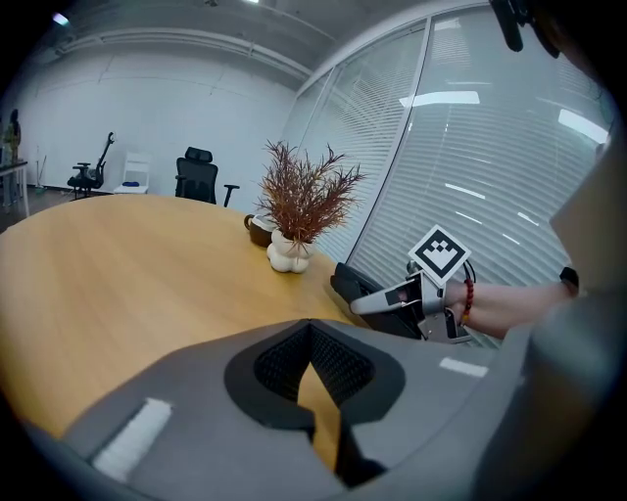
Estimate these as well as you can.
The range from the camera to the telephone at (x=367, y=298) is 8.2 in.
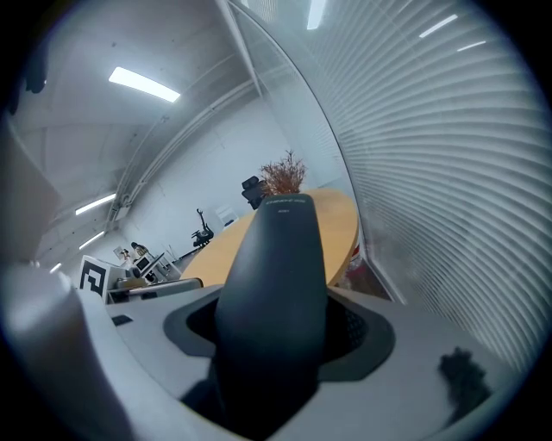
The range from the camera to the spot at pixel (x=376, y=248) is 28.3 in.
